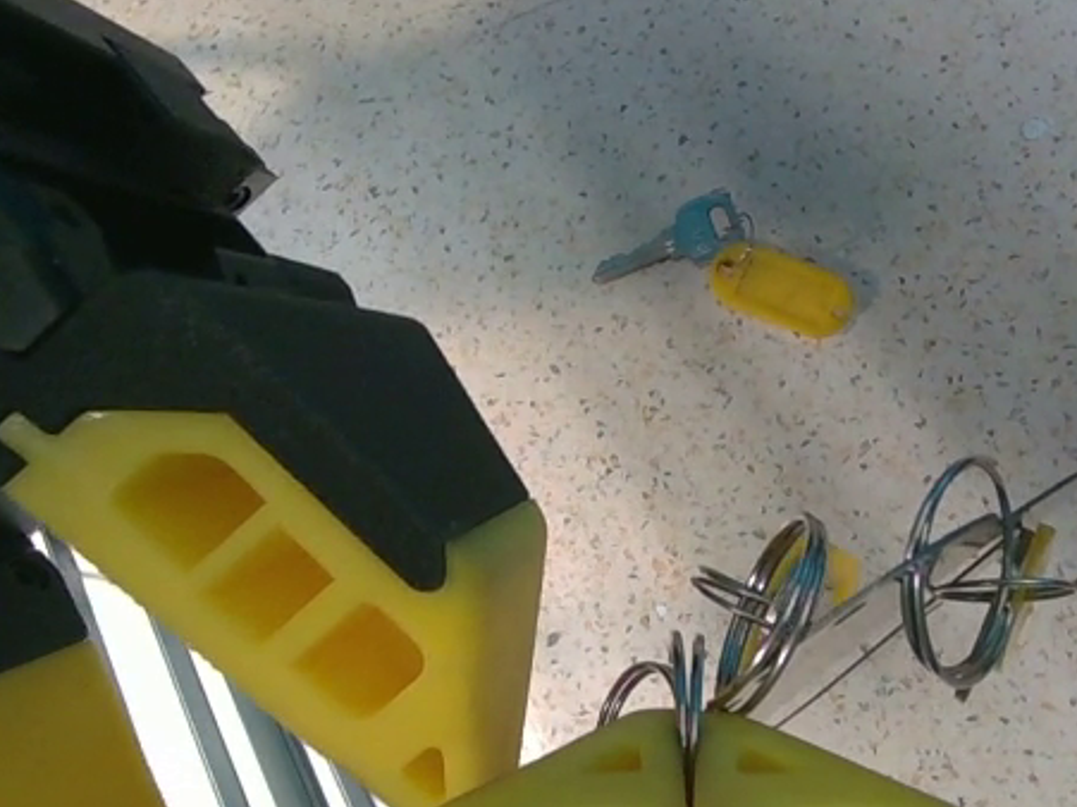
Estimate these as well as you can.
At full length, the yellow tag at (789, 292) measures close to 5 cm.
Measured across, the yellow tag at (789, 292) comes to 2 cm.
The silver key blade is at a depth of 32 cm.
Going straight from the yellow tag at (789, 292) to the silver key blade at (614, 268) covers 6 cm.
